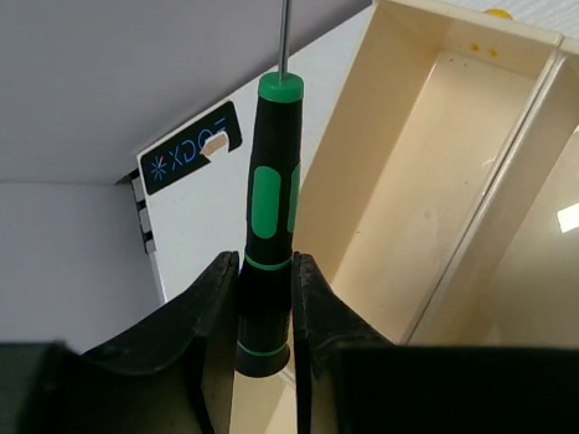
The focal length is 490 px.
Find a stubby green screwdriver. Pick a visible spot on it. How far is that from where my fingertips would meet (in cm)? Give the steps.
Where the fingertips would meet: at (266, 265), depth ≈ 14.9 cm
Stubby green screwdriver: at (273, 184), depth ≈ 11.9 cm
Ahead = object depth − fingertip depth = 11.9 − 14.9 = -3.0 cm
Right of the fingertips ≈ 0.3 cm
Down from the fingertips ≈ -2.3 cm
Total distance = √(ahead² + right² + down²) = √((-3.0)² + 0.3² + (-2.3)²) = 3.8 cm
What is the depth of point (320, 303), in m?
0.101
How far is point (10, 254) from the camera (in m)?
0.364
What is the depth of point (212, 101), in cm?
35.3
